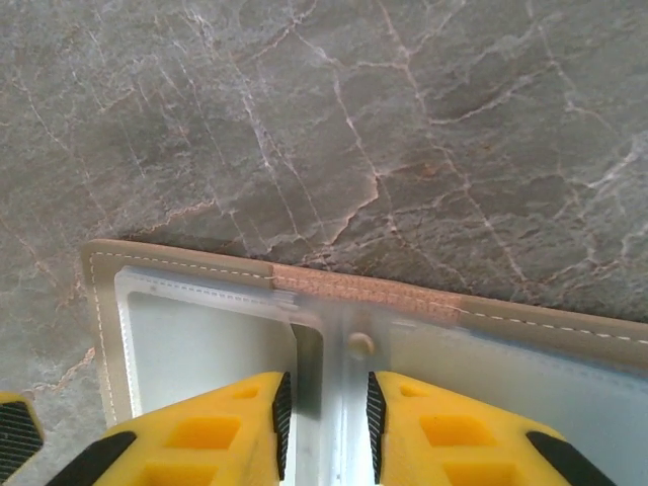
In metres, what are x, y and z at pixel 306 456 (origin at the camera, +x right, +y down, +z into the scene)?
(-0.006, 0.057, 0.104)

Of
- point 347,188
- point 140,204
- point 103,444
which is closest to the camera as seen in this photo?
point 103,444

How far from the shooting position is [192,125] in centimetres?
9.5

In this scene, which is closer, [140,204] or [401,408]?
[401,408]

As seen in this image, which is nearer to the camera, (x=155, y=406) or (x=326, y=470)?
(x=326, y=470)

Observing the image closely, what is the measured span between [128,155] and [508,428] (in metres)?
0.106

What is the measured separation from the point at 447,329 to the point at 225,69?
0.245 feet

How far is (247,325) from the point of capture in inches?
3.90

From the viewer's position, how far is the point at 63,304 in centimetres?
13.1

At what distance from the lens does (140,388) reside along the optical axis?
12.4cm

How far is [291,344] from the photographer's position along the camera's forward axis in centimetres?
9.6

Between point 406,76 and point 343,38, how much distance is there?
0.015 metres

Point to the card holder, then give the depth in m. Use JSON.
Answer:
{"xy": [369, 293], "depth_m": 0.088}

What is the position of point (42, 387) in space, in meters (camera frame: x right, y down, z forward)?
(-0.109, 0.056, 0.149)

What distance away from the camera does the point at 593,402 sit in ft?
0.249

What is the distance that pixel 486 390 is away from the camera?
8.3cm

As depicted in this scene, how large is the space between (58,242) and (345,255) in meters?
0.095

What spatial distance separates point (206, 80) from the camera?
0.090 m
